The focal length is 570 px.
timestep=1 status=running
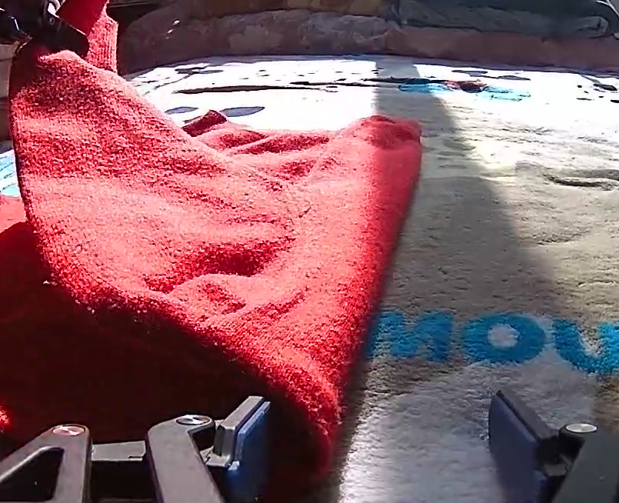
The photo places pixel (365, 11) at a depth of 1.38 meters.
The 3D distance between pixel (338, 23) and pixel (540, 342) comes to 1.32 meters.
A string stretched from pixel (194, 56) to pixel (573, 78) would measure 0.98 meters.
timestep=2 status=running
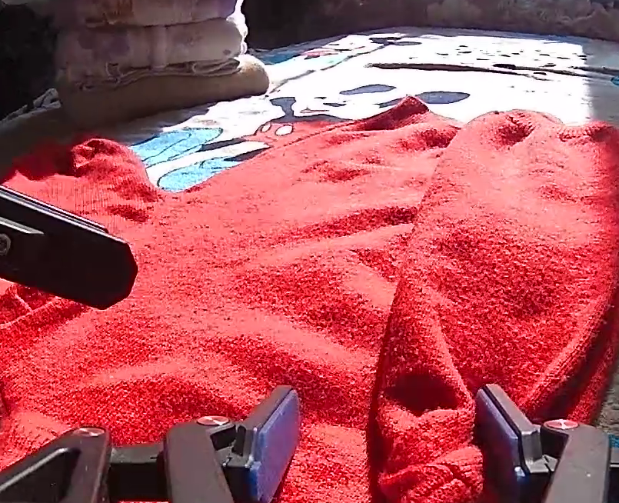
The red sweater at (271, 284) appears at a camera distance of 0.22 meters.
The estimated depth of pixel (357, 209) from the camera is 0.27 meters.
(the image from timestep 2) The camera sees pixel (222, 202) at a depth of 0.31 meters.
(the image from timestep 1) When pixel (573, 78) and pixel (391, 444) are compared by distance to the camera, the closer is pixel (391, 444).
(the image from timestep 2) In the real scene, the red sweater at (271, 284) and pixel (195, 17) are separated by 0.45 meters, point to point.
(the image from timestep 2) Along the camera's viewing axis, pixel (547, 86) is 0.57 meters out.
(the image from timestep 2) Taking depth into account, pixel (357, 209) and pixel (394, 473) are 0.16 meters apart.
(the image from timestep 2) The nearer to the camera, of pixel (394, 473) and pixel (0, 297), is pixel (394, 473).
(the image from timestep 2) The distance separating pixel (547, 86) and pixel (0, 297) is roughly 0.55 meters.
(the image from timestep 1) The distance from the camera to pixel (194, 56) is 1.48 meters.
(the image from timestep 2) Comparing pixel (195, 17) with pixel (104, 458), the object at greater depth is pixel (195, 17).
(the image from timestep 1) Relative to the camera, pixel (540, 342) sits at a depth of 0.18 meters.
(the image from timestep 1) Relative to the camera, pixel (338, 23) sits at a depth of 1.36 meters.
